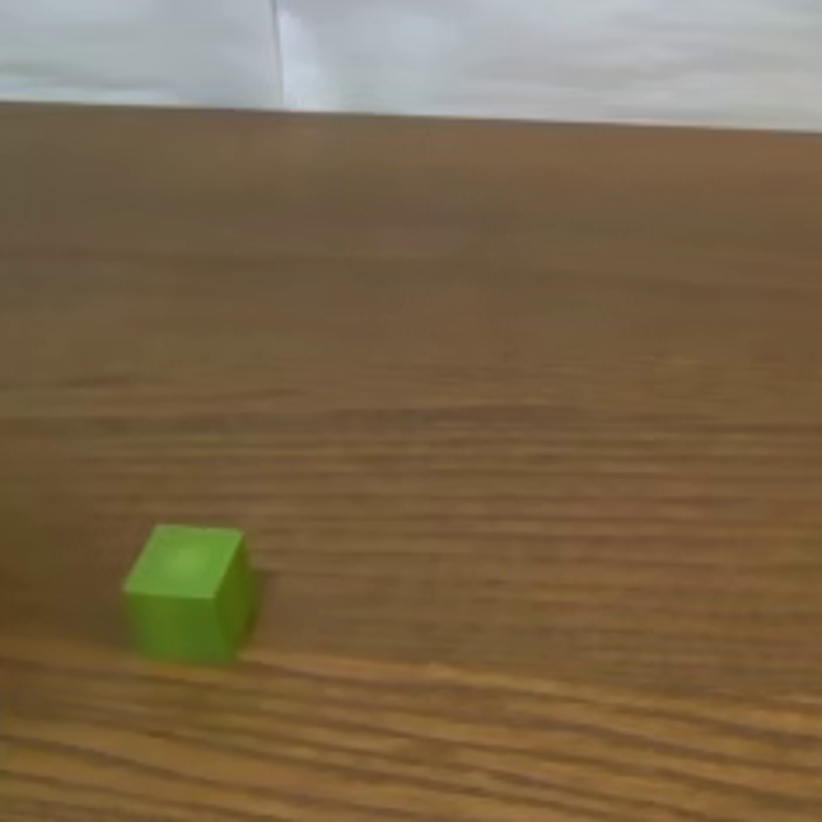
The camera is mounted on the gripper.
Which image direction, left or right, takes a centred tool away from the green cube near (187, 589)?
Options: right | left
Answer: right
After a horizontal flip (left swapped with right), which half of the image would the green cube near (187, 589) be in, left or right?
Options: left | right
Answer: right
